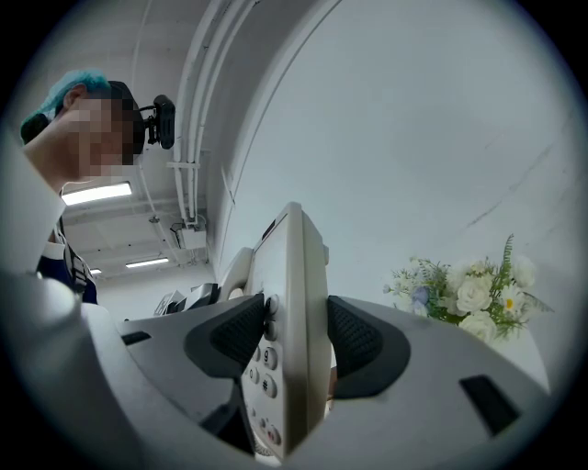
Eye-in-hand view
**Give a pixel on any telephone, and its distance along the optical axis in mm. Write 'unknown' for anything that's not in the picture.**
(297,274), 91 mm

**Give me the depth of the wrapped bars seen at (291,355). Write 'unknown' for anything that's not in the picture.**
unknown

